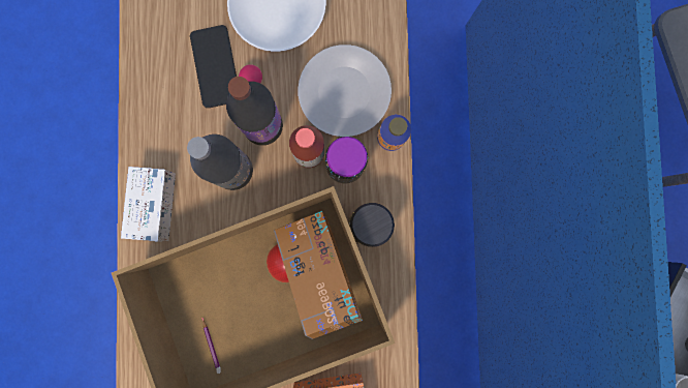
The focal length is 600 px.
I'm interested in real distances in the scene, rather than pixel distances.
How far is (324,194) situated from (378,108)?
0.822 ft

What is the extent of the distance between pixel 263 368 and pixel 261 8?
67.5 centimetres

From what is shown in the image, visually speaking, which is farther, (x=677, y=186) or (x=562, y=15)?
(x=677, y=186)

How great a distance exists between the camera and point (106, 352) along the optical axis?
1854mm

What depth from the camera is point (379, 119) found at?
1105 mm

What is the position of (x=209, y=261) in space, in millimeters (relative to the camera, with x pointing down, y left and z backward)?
(125, 251, -1096)

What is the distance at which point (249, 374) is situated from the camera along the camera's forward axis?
42.72 inches

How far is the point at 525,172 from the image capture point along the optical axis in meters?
1.402

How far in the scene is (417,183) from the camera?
1912mm

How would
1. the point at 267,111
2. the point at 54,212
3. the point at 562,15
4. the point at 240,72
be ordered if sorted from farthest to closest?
the point at 54,212, the point at 562,15, the point at 240,72, the point at 267,111

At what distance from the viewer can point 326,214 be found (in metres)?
1.107

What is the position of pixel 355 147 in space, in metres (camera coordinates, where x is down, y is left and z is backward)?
(-0.078, -0.019, -1.002)

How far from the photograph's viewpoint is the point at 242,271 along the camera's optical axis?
1097mm

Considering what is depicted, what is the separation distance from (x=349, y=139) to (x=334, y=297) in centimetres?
26.3

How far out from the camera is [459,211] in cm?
191.0

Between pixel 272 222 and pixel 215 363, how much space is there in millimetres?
275

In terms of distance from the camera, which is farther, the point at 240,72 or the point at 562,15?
the point at 562,15
